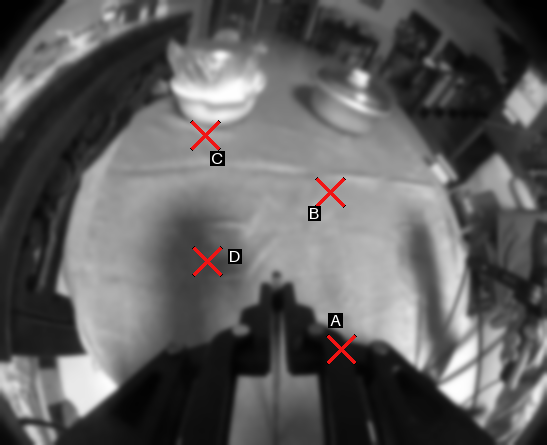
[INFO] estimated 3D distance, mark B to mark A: 0.311 m
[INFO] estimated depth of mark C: 0.344 m
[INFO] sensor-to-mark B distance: 0.345 m
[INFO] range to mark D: 0.254 m
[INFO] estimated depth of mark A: 0.064 m
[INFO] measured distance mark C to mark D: 0.240 m
